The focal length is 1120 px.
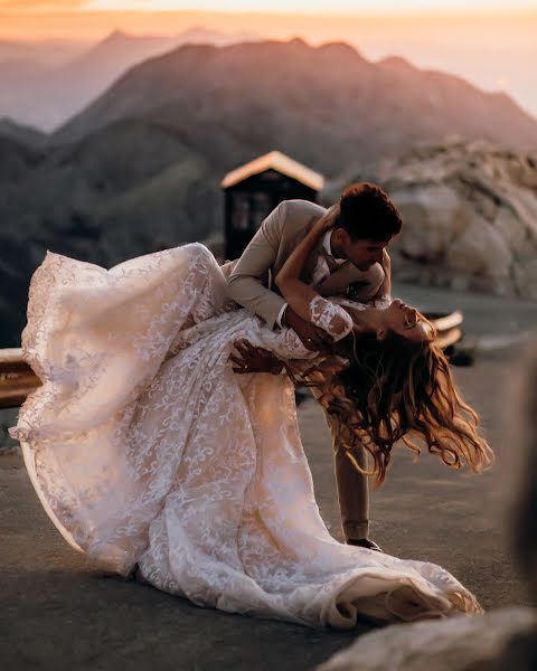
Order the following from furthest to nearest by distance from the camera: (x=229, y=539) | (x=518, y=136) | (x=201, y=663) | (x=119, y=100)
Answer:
1. (x=119, y=100)
2. (x=518, y=136)
3. (x=229, y=539)
4. (x=201, y=663)

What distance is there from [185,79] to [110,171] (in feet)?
16.4

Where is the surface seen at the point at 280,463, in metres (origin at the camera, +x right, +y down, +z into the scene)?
(0.05, 0.54, 4.68)

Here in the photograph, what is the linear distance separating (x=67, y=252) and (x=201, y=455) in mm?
30784

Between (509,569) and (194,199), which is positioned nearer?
(509,569)

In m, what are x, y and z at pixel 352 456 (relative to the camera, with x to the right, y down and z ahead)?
(0.36, 0.51, 4.75)

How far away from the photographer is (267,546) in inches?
175

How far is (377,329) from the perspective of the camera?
444 centimetres

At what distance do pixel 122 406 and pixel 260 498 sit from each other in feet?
2.42

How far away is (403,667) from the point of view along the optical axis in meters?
2.02

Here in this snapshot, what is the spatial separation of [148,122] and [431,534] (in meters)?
37.5

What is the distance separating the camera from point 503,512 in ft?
5.82

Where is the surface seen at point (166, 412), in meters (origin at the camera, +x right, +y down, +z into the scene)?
(-0.44, 0.33, 4.77)

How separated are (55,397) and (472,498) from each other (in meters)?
2.55

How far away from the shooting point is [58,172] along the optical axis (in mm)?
39031

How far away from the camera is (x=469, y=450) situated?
14.8ft

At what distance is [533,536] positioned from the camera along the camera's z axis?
1.74 meters

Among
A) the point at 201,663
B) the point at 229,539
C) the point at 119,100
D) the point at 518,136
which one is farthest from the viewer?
the point at 119,100

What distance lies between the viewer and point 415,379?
176 inches

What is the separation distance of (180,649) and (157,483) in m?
0.98

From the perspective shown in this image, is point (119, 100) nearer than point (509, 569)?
No

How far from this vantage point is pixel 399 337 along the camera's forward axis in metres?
4.45

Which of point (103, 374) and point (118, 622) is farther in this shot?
point (103, 374)
